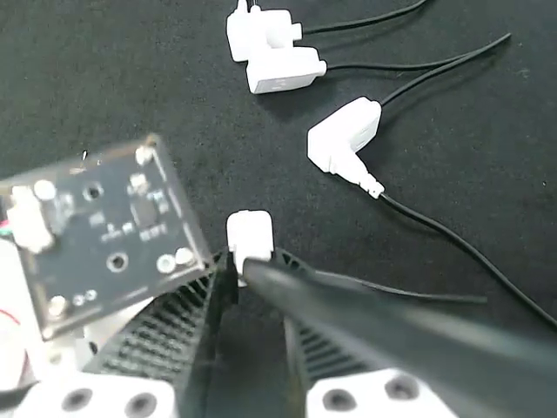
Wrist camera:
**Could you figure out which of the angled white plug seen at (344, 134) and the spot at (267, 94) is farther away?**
The spot at (267, 94) lies farther out.

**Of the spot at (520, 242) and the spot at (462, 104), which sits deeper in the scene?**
Looks like the spot at (462, 104).

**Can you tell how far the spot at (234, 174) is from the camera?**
I'd estimate 26.8cm.

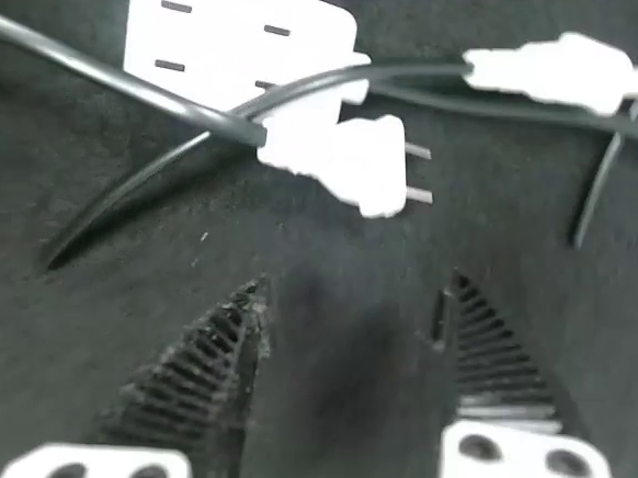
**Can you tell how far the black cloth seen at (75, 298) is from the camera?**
I'd estimate 13.7cm.

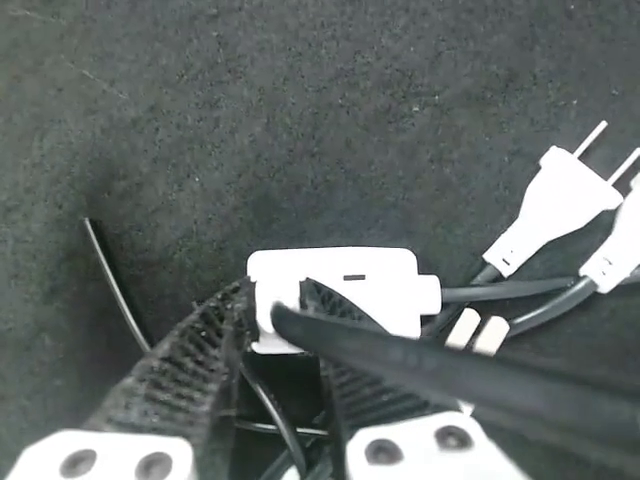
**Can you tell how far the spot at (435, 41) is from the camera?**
I'd estimate 14.2cm.

